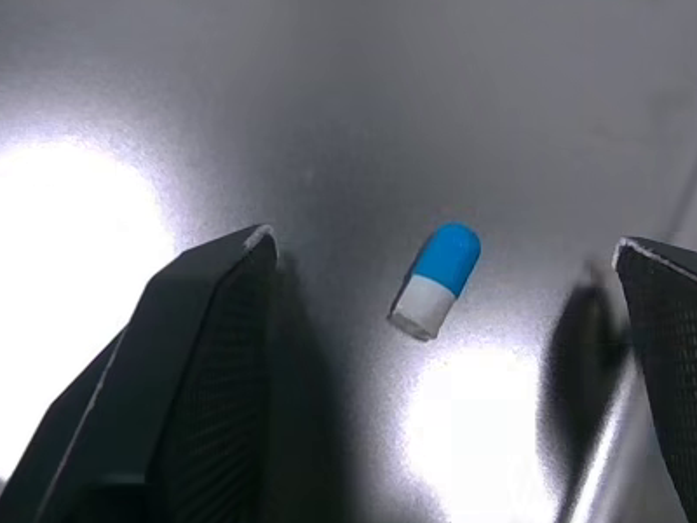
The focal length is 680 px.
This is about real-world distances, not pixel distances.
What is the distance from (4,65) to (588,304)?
0.347ft

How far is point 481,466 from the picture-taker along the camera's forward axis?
3.99 inches

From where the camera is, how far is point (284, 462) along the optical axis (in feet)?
0.332

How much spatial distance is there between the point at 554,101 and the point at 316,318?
5.8 centimetres

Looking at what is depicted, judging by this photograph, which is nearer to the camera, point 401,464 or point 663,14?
point 401,464

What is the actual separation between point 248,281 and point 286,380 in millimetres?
20

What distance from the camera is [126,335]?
7.1 cm

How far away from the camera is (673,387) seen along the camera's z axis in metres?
0.088

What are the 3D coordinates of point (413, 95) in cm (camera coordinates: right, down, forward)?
(1.2, -3.0, 11.9)

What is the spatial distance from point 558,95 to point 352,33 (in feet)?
0.129

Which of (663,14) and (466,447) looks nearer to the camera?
(466,447)

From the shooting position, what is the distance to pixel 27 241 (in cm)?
10.8

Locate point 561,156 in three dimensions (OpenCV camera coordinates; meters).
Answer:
(0.038, -0.019, 0.117)

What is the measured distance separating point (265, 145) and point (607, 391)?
0.223ft

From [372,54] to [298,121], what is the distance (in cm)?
1.9

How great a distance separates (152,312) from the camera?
0.074 m

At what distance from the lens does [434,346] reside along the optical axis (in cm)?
10.6

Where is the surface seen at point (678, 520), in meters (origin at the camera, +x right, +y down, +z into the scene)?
(0.046, 0.036, 0.093)

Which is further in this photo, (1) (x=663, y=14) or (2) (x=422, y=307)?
(1) (x=663, y=14)

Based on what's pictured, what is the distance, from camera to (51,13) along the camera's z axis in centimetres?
12.0

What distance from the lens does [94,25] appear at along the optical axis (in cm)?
12.0
